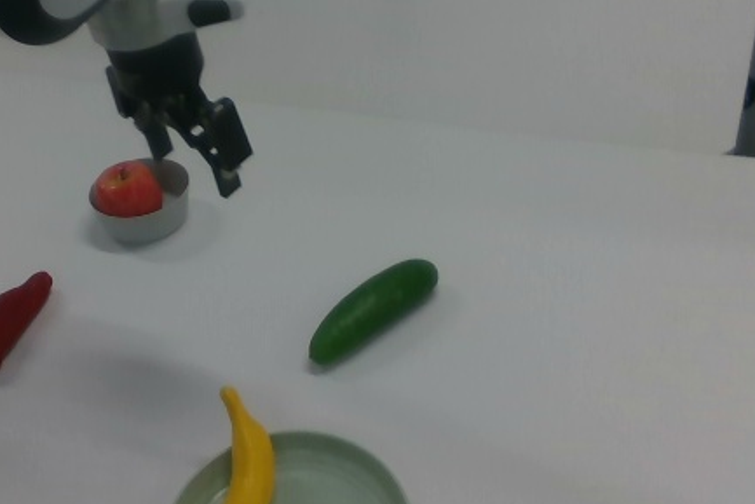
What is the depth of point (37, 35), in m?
0.717
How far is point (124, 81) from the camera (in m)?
0.852
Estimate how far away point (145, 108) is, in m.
0.901
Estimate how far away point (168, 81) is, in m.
0.843
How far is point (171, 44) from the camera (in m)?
0.829
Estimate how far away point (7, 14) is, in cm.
69.8
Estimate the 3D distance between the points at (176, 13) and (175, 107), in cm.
10.3
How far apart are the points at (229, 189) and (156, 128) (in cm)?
10.0
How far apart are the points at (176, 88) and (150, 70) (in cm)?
2.8
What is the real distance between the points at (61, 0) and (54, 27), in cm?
1.9
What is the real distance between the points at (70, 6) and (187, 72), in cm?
15.5
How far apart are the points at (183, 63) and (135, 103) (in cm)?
13.2
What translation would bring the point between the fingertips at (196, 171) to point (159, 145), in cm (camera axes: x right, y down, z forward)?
-3.4, -2.4, 1.8
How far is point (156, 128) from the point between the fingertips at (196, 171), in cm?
5.4
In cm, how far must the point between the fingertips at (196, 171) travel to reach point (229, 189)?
5.6
